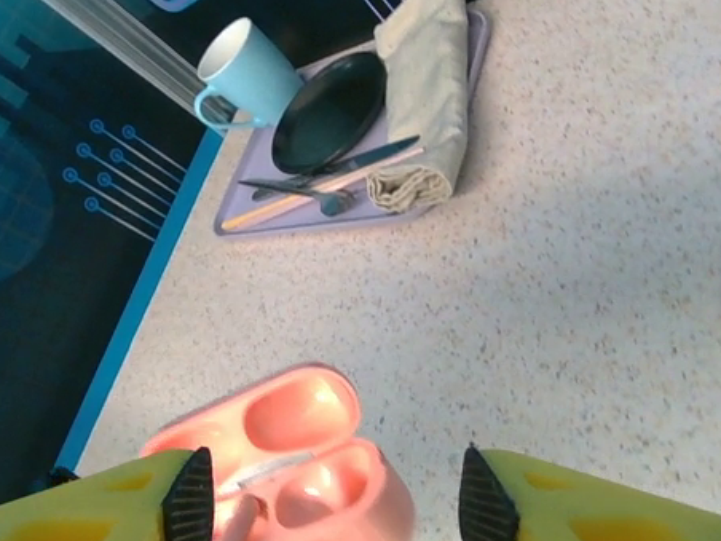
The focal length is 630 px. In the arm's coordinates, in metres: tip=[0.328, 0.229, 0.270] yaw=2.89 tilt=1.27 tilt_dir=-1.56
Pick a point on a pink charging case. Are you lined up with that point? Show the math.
Pink charging case: at (286, 449)
Spot straight below the gripper: below the picture
Gap right in the picture ≈ -0.046 m
Gap up in the picture ≈ 0.029 m
Picture right, in the arm's axes = (cos(yaw), sin(yaw)) = (cos(2.89), sin(2.89)) = (-0.969, 0.249)
Picture up, in the arm's axes = (-sin(yaw), cos(yaw)) = (-0.249, -0.969)
Move = gap right × picture right + gap up × picture up = -0.046 × (-0.969, 0.249) + 0.029 × (-0.249, -0.969) = (0.037, -0.040) m
Target = tip + move = (0.328, 0.229) + (0.037, -0.040) = (0.365, 0.189) m
Length of the move = √(0.037² + (-0.040)²) = 0.054 m
Lined up (within 0.02 m)? 0.054 ≥ 0.02, so no
